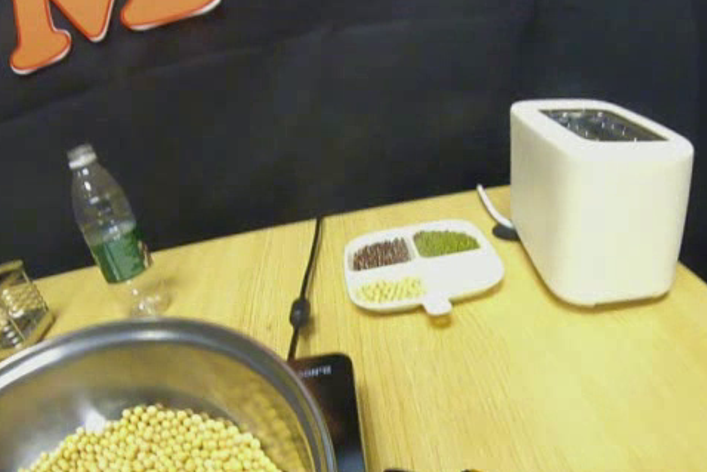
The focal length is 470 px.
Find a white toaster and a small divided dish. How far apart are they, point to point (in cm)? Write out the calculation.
White toaster: pixel (601, 162), depth ≈ 28.6 cm
Small divided dish: pixel (431, 262), depth ≈ 46.0 cm
Gap in the image plane ≈ 12.1 cm
Depth gap = 46.0 - 28.6 = 17.4 cm
Distance = √(gap in the image plane² + depth gap²) = √(12.1² + 17.4²) = 21.2 cm
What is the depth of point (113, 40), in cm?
51.9
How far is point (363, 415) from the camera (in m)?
0.32
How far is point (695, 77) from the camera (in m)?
0.61
